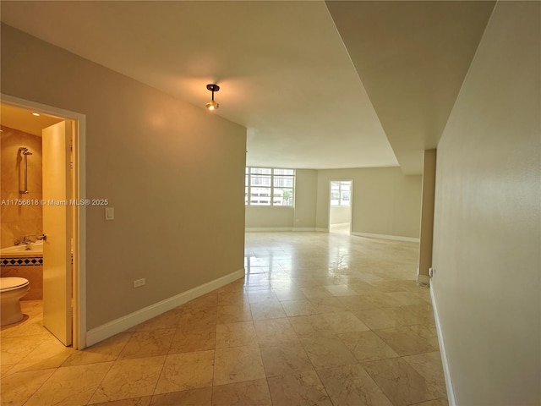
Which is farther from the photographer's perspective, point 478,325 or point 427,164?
point 427,164

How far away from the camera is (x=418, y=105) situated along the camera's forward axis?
7.26 ft

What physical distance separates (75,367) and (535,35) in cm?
321

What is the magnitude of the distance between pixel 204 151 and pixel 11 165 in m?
2.64

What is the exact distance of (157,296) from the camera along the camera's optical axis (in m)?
2.82

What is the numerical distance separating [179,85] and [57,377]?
270cm

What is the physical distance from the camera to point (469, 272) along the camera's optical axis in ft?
4.63

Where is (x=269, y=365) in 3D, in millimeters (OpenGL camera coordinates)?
(-10, -1323, -1984)

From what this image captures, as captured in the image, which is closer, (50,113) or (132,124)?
(50,113)

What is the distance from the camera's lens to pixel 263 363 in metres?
2.01

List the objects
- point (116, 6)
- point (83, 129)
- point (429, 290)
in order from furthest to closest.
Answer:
point (429, 290) → point (83, 129) → point (116, 6)

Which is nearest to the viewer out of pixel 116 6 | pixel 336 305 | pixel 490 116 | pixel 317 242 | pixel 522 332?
pixel 522 332

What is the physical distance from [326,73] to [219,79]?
1.02 m

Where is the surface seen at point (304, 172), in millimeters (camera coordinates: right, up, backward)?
(1363, 1229, -9719)

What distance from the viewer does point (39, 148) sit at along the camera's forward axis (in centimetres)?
362

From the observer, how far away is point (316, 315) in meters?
2.85

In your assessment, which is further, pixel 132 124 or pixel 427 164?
pixel 427 164

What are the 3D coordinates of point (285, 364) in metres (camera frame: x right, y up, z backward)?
(0.12, -1.32, -2.00)

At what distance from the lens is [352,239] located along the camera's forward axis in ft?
26.9

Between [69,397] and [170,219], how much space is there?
172 centimetres

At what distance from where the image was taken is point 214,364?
1998 mm

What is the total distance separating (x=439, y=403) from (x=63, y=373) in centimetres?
274

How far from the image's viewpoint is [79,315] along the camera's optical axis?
2154 mm
